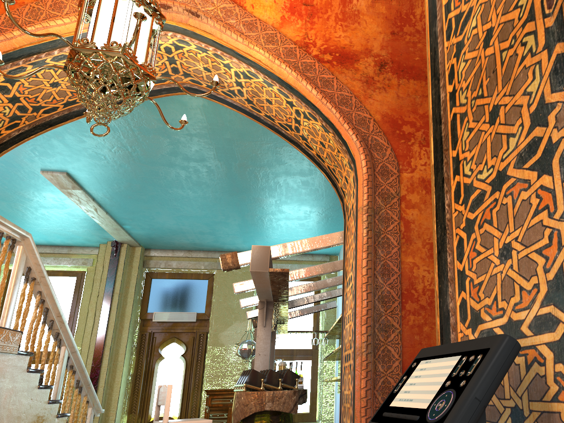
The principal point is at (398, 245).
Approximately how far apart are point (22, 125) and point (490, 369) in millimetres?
5317

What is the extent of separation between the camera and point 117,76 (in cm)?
274

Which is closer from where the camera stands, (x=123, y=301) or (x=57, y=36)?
(x=57, y=36)

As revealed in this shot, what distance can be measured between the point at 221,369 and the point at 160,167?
5351 mm

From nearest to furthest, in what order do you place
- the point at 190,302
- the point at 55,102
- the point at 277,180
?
the point at 55,102
the point at 277,180
the point at 190,302

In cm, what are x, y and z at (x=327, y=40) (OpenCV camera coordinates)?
(-66, -190, 436)

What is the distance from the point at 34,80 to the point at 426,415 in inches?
192

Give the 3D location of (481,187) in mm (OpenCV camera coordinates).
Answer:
(244, -166, 1349)

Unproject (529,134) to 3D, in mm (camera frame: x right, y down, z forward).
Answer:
(305, -255, 1083)

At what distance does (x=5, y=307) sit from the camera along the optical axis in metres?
5.33

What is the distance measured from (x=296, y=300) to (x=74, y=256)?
5.96 m

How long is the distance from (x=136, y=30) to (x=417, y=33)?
2.75 meters

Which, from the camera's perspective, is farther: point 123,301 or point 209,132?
point 123,301

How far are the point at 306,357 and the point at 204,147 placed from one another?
6176mm

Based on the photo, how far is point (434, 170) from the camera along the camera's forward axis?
1816 millimetres

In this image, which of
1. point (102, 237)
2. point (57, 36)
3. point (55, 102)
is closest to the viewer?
point (57, 36)

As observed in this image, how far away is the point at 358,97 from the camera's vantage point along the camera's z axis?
14.0 ft

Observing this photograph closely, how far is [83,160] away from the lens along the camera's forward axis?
6.66 m

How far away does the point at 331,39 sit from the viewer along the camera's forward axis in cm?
437

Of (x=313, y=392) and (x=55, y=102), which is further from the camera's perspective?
(x=313, y=392)

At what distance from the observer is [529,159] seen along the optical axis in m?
1.07

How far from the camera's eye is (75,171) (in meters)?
6.98

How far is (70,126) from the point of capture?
230 inches
